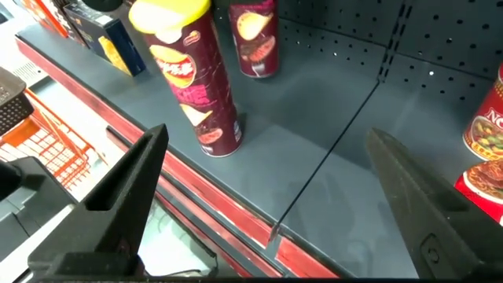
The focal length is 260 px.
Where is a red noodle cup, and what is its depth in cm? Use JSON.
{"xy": [482, 137], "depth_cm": 31.8}
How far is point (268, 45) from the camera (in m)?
0.39
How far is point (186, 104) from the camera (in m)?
0.29
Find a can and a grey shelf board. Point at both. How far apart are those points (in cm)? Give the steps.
Can: pixel (254, 18), depth ≈ 35.3 cm
Grey shelf board: pixel (339, 223), depth ≈ 30.1 cm
Gap across the image ≈ 28.2 cm
Depth gap = 35.3 - 30.1 = 5.2 cm
Total distance = sqrt(gap across the image^2 + depth gap^2) = sqrt(28.2^2 + 5.2^2) = 28.7 cm
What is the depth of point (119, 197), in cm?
7.9
